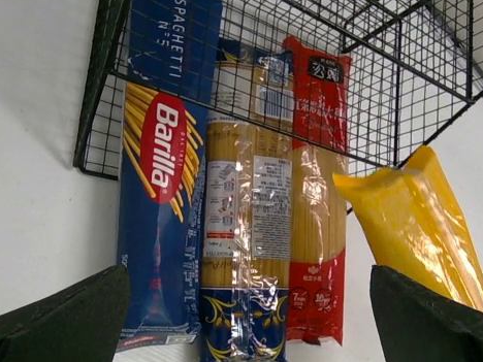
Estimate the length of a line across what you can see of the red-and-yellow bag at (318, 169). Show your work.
True size ≈ 26.7 cm
Endpoints: (317, 50), (321, 338)
Size in the image = √((321 − 317)² + (338 − 50)²) = 288 px
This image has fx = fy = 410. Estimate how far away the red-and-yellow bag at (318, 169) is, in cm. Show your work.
Distance from the camera = focal length × true size ÷ size in the image = 410 × 26.7 ÷ 288 = 38.0 cm
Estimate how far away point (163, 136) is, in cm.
28.1
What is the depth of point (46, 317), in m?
0.095
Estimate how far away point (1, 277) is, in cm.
26.7
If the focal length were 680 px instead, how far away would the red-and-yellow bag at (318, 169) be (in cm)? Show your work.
Distance from the camera = focal length × true size ÷ size in the image = 680 × 26.7 ÷ 288 = 63.0 cm
